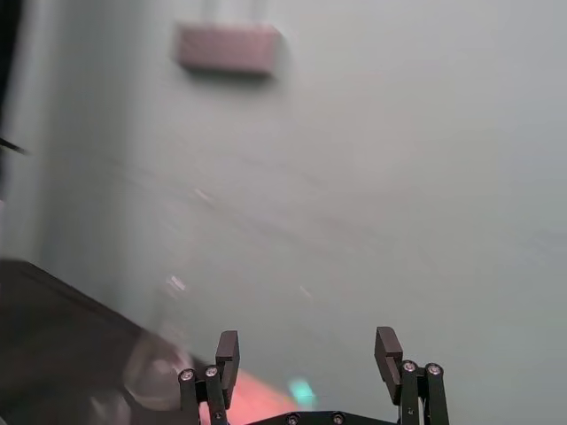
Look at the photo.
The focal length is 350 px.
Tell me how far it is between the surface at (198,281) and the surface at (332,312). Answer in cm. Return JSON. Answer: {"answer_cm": 29}
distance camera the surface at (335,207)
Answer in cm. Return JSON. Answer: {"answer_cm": 57}
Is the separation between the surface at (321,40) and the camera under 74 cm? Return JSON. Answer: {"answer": true}
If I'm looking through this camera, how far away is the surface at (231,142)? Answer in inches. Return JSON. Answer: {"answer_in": 26}
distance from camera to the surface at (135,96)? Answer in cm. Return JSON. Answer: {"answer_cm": 75}
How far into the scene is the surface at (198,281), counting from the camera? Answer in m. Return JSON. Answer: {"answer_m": 0.71}
